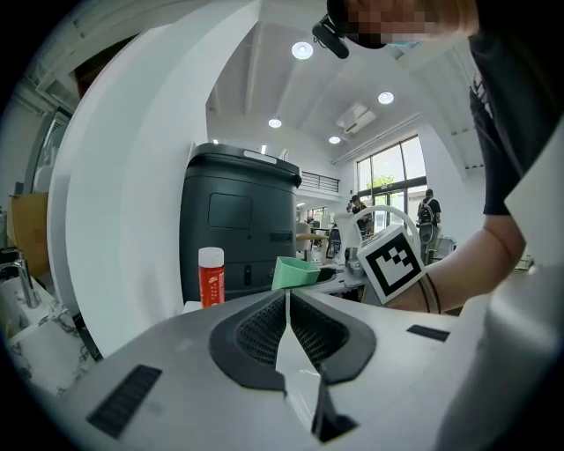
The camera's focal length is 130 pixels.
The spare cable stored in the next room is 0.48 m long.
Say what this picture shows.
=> A fisheye view from a gripper shows a table with a few small items, a large dark container and a person's arm in a bright room with tall windows.
How far is the cup @ (293, 273) located from the white cap @ (211, 256)? Tell me briefly.
=> Approximately 0.20 metres.
For the spot at pixel (395, 263) and the spot at pixel (377, 181), which is farther from the camera? Answer in a sentence.
=> My answer is the spot at pixel (377, 181).
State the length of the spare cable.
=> 0.48 m
I want to know how far the spot at pixel (329, 206) is from the camera. Answer in a sentence.
=> I'd say 7.38 metres.
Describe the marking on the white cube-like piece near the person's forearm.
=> It has a black square marker with a blocky white pattern inside it.
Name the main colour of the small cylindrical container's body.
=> The container's body is red.
Of the two, the white cap @ (211, 256) and the cup @ (293, 273), which is closest to the camera? Answer in a sentence.
=> It's the cup.
